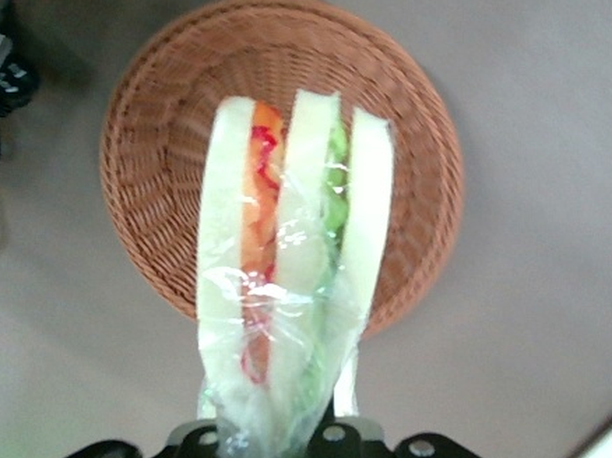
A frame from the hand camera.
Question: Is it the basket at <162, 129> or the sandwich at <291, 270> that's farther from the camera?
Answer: The basket is more distant.

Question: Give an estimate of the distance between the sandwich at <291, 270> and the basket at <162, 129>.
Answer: Approximately 37.6 cm.

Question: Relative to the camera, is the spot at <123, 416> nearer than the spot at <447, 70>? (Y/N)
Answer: N

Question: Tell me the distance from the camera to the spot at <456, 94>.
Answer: Depth: 43.3 cm.

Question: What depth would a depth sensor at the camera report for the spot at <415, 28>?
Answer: About 42.0 cm from the camera.

